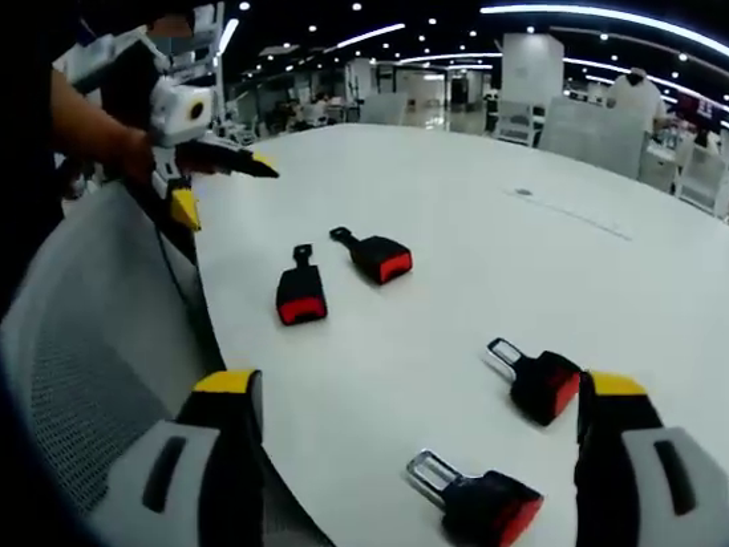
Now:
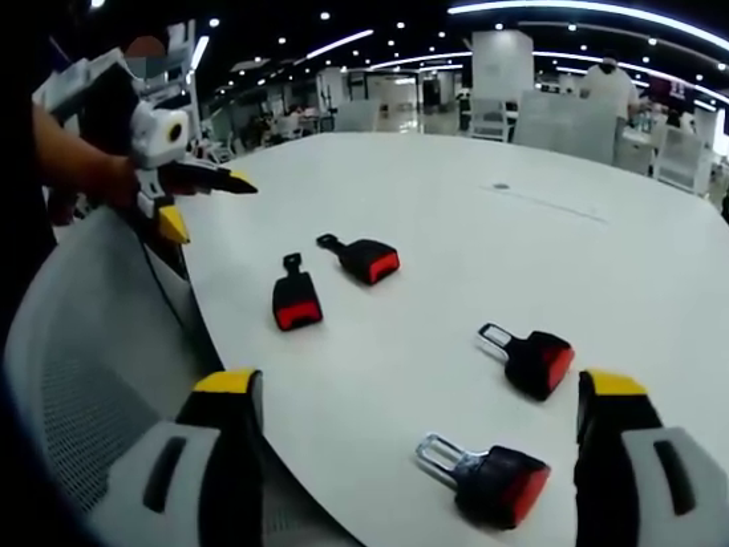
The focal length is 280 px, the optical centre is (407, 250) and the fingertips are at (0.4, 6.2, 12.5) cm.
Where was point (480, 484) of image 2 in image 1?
[470, 507]
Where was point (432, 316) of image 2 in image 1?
[440, 324]
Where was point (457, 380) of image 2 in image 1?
[460, 395]
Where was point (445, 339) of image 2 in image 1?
[451, 349]
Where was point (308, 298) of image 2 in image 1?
[315, 293]
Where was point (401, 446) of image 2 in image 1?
[394, 460]
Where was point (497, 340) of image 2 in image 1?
[506, 357]
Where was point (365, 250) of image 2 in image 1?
[378, 247]
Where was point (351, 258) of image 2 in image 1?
[362, 254]
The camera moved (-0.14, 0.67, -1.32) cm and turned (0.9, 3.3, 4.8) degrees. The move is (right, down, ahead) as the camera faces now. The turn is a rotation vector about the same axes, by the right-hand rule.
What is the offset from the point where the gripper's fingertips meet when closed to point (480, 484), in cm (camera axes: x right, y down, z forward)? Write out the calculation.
Match in image 1: (470, 507)
Lens distortion: too large to triangulate
Depth by eye ≈ 11.7 cm
Right of the camera ≈ 4.3 cm
Down from the camera ≈ 13.7 cm
Offset = (right, down, depth) - fingertips = (4.3, 13.7, 11.7) - (0.4, 6.2, 12.5) = (3.9, 7.5, -0.8) cm
Between the fingers? no
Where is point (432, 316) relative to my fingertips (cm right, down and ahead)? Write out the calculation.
Match in image 1: (440, 324)
Lens distortion: small
With the camera's turn undone = (440, 324) rotated by (-0.9, -3.3, -4.8) degrees = (430, 326)
Disparity in y = 326 - 316 = 10 px
Pixels from centre = 326 - 250 = 76 px
Depth = (focal length × move down - pixels from centre × move ahead) / disparity = (280 × 0.67 - 76 × (-1.32)) / 10 = (187.6 - (-100.32)) / 10 = 287.92 / 10 = 28.8 cm
Right of the camera = (x - centre x) × depth / focal length = (432 - 407) × 28.8 / 280 = 2.6 cm
Down from the camera = (y - centre y) × depth / focal length = (316 - 250) × 28.8 / 280 = 6.8 cm
Offset = (right, down, depth) - fingertips = (2.6, 6.8, 28.8) - (0.4, 6.2, 12.5) = (2.2, 0.6, 16.3) cm
Between the fingers? no
